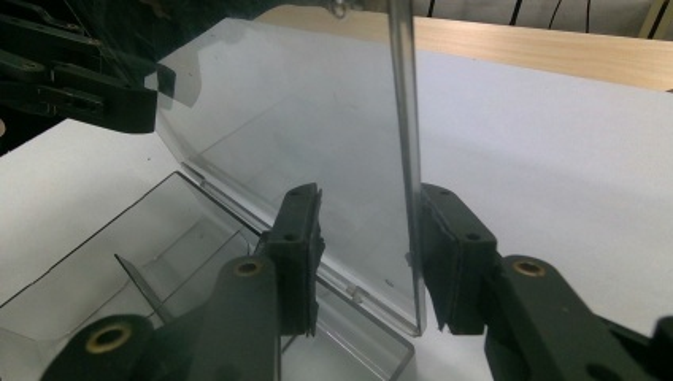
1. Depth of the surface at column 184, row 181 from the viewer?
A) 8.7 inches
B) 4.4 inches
A) 8.7 inches
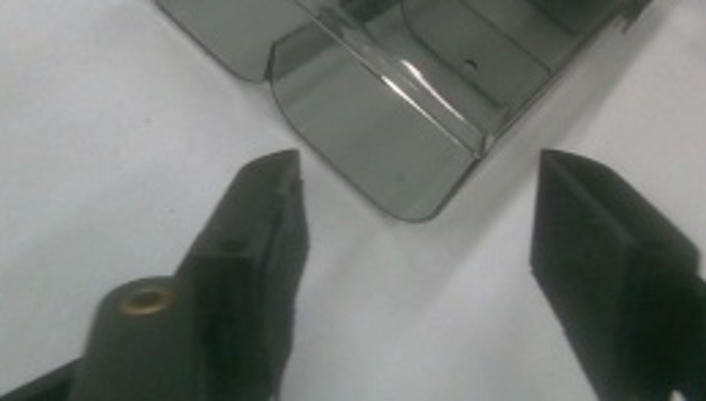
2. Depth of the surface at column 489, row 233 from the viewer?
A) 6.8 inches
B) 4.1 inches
A) 6.8 inches
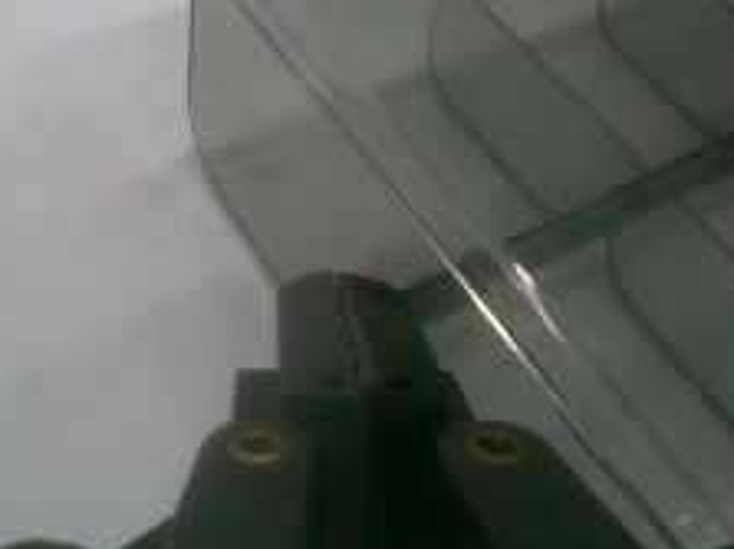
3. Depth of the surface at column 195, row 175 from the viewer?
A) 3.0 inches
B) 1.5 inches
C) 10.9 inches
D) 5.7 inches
D) 5.7 inches
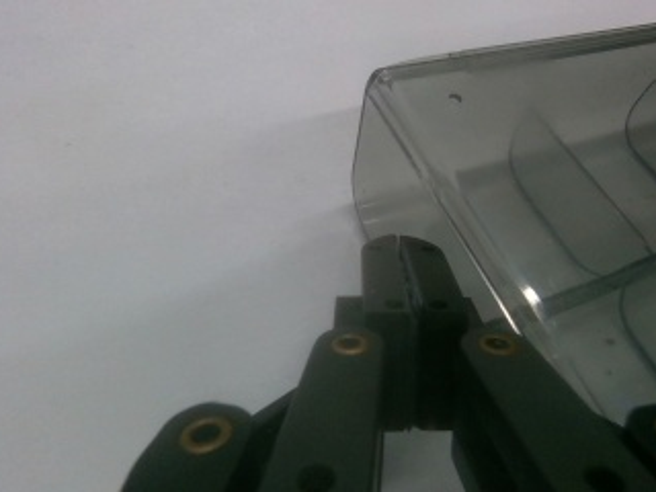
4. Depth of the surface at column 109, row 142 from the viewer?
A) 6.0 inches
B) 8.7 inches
A) 6.0 inches
